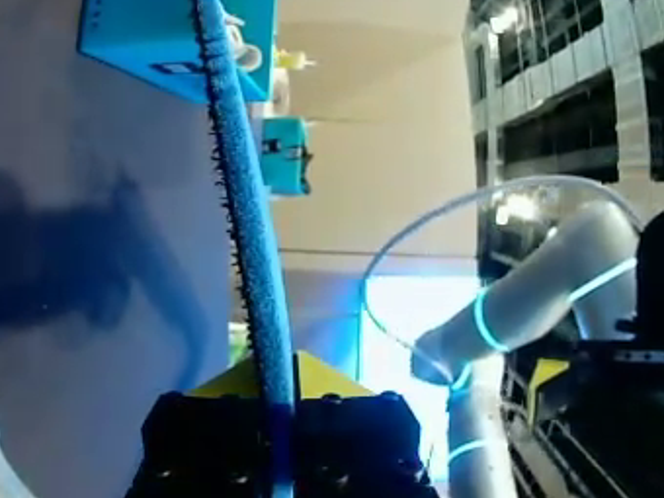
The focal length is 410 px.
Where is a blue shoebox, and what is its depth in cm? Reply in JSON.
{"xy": [286, 155], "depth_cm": 174.1}
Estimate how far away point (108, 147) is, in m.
0.44
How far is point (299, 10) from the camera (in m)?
2.61
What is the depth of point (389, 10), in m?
2.51
